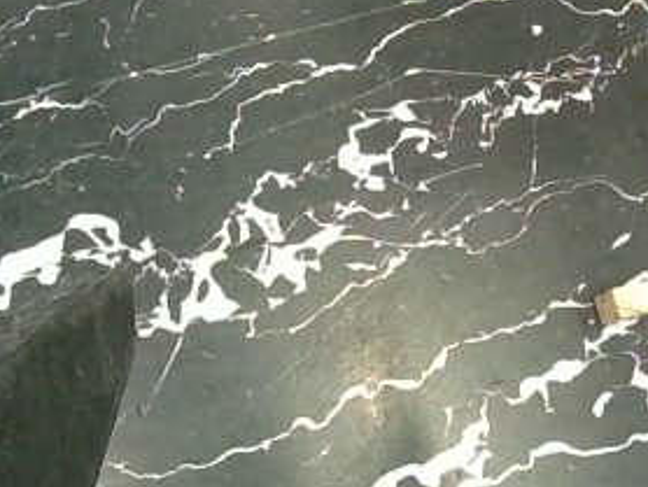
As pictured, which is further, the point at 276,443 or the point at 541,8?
the point at 541,8

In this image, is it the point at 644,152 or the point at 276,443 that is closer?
the point at 276,443

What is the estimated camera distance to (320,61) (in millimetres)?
397

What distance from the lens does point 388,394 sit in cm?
36.7

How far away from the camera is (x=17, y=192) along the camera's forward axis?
1.256ft

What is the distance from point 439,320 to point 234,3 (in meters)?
0.163

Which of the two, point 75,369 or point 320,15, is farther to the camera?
point 320,15

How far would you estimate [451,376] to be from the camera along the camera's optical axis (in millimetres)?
368

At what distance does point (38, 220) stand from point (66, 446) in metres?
0.266

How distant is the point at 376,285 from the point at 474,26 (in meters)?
0.125

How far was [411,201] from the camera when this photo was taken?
1.258 feet

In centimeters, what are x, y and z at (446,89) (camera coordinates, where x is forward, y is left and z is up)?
(39.4, -5.4, 6.7)

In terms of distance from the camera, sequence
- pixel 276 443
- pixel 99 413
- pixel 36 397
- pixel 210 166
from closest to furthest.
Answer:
1. pixel 36 397
2. pixel 99 413
3. pixel 276 443
4. pixel 210 166

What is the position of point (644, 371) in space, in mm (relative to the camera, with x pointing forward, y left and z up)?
(369, -132, -53)

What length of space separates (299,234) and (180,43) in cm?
9.8

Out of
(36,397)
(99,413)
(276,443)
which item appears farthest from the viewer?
(276,443)

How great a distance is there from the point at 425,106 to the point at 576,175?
72 millimetres

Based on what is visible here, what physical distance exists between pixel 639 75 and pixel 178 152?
20.5cm

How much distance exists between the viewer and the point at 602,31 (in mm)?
402

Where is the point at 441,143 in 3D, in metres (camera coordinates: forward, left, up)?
(0.389, -0.051, 0.043)

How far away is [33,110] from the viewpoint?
0.390 meters

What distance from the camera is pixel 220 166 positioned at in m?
0.386

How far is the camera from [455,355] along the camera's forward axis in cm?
37.0
